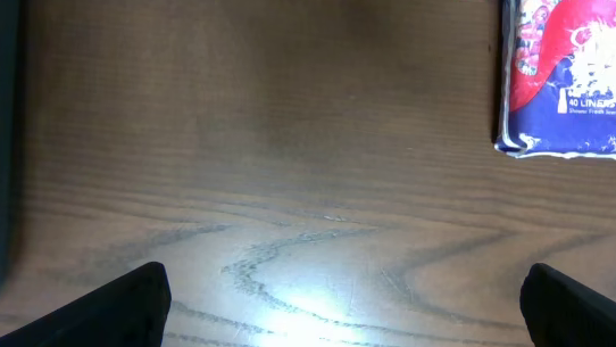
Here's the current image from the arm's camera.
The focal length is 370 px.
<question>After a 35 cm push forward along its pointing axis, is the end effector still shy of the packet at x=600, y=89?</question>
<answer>nope</answer>
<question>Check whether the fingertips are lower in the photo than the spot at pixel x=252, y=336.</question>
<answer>nope</answer>
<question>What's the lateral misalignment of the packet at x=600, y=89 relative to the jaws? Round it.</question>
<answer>17 cm to the right</answer>
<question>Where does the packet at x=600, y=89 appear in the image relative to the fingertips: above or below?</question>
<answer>above</answer>
